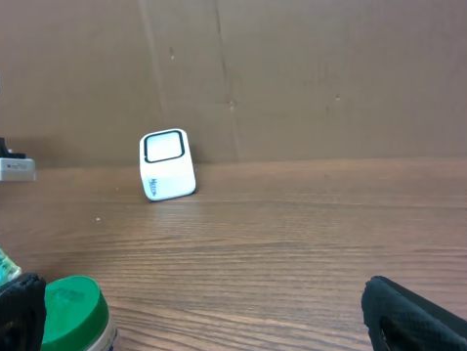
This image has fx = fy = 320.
Determine whether the green-lidded jar or the white scanner is closer to the camera.
The green-lidded jar sits closer.
will need to grip the white scanner, how wide is it
I'd put it at 89 millimetres.
